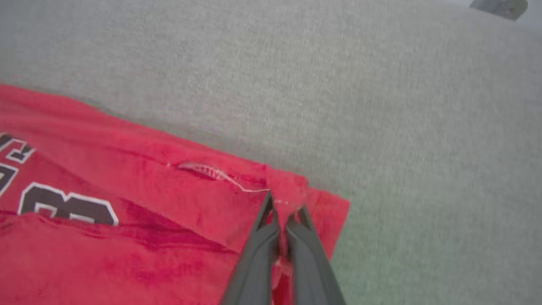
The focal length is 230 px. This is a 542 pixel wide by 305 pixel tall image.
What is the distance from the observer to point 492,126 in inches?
6.45

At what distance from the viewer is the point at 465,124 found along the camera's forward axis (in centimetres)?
16.5

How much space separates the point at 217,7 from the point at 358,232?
8.68 inches

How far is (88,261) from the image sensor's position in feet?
0.45

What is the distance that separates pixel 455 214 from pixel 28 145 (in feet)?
0.99

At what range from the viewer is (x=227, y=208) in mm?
139

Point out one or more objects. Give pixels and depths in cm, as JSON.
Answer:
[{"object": "red hem", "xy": [324, 206], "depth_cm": 14.4}]

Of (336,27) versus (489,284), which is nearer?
(489,284)

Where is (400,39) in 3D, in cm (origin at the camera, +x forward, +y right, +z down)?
(19.2, 11.3, -9.9)

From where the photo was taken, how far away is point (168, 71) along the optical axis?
0.18 meters

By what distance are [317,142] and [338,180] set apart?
0.100ft

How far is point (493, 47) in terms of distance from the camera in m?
0.19

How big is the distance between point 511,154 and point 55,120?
0.34 meters

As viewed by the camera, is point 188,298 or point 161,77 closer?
point 188,298

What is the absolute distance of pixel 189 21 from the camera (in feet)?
0.66

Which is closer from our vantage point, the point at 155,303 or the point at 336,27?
the point at 155,303

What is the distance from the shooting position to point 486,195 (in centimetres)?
14.7

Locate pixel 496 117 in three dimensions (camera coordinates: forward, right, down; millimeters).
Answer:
(166, 177, -27)
